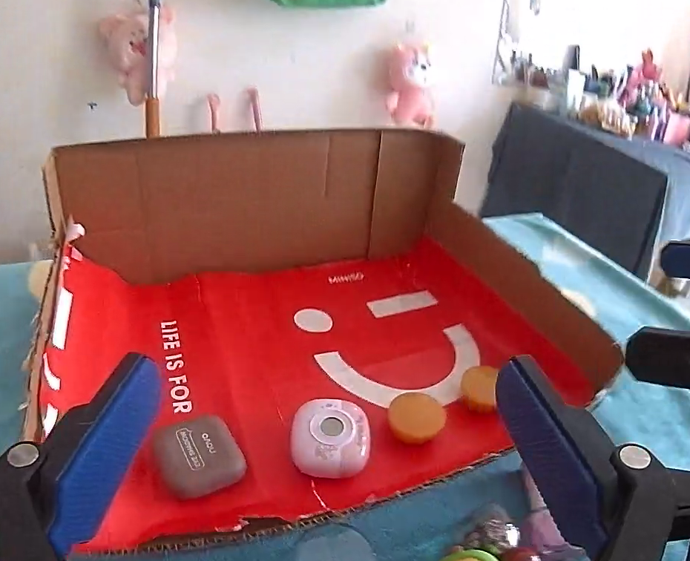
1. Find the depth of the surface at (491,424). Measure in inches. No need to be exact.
12in
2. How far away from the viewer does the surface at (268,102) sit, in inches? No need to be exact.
46in
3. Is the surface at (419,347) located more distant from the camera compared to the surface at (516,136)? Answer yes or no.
no
